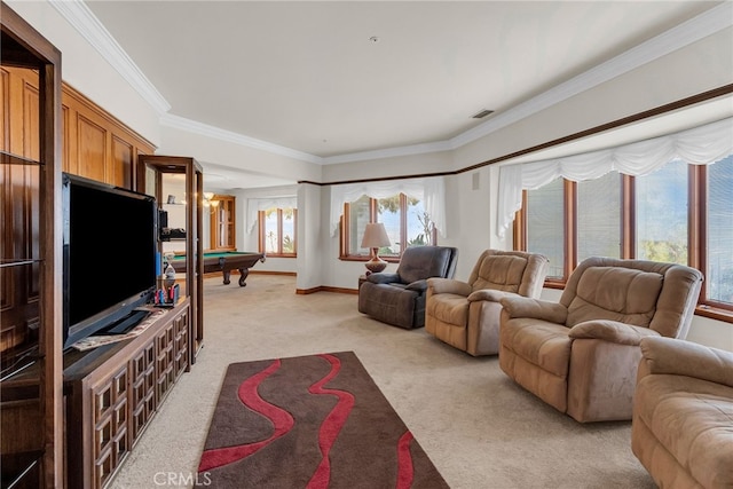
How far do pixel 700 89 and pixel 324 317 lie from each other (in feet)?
13.9

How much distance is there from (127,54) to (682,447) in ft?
13.4

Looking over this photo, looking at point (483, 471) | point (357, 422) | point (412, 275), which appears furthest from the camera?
point (412, 275)

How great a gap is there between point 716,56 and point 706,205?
1434 mm

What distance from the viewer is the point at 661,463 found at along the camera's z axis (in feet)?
4.74

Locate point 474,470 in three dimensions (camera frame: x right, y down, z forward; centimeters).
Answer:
(54, 113, 172)

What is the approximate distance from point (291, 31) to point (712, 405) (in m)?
3.08

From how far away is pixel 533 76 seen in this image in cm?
312

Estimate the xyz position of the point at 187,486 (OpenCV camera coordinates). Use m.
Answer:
(-0.85, 1.14, 1.62)

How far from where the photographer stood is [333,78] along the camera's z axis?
10.4ft

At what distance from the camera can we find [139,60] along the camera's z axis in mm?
2793

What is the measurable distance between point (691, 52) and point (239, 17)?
10.1 ft

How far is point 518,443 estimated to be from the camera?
1.94 metres

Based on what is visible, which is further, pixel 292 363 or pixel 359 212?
pixel 359 212

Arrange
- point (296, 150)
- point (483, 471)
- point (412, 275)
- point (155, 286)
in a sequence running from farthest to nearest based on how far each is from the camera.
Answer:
point (296, 150) → point (412, 275) → point (155, 286) → point (483, 471)

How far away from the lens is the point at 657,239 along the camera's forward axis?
345cm

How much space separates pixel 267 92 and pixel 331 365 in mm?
2757

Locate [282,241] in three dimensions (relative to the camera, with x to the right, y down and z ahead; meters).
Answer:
(-2.29, -0.09, 9.31)

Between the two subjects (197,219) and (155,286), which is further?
(197,219)

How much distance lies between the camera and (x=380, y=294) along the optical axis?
4465 millimetres

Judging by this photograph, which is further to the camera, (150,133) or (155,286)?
(150,133)

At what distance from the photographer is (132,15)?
7.29ft

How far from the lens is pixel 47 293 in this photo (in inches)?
47.1
